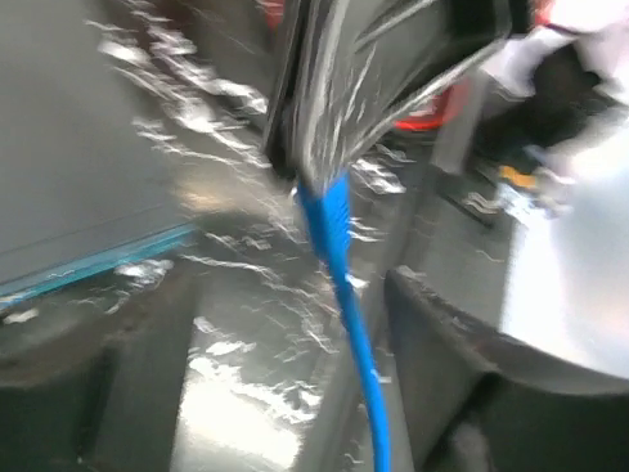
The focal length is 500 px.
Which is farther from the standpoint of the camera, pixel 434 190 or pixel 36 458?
pixel 434 190

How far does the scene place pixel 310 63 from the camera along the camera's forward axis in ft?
0.387

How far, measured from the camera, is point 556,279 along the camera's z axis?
1.757 ft

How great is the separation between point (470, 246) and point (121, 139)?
331 mm

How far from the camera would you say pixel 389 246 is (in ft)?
1.455

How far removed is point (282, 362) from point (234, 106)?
20.8cm

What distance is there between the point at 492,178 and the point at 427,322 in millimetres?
465

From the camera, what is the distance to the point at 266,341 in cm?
36.2

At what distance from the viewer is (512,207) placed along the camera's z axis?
1.746 ft

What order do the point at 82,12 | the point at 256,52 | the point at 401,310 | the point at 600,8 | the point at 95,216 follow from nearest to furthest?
the point at 401,310, the point at 95,216, the point at 82,12, the point at 256,52, the point at 600,8

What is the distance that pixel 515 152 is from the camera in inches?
20.37

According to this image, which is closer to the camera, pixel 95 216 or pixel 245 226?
pixel 95 216

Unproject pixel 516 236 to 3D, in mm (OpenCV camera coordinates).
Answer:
(209, 0, 525)

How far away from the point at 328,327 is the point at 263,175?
13.0cm

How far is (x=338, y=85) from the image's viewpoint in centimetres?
11.7

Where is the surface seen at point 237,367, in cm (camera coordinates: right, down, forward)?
(-5.3, 8.9, 34.5)

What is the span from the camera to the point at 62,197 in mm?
281

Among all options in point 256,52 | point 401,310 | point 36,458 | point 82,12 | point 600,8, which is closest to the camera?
point 36,458

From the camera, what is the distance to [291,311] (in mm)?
378

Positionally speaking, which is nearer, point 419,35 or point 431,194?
point 419,35

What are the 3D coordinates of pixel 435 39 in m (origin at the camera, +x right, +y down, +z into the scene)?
(0.034, -0.055, 0.139)

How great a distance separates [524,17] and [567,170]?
53.3cm

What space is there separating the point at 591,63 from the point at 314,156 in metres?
0.404
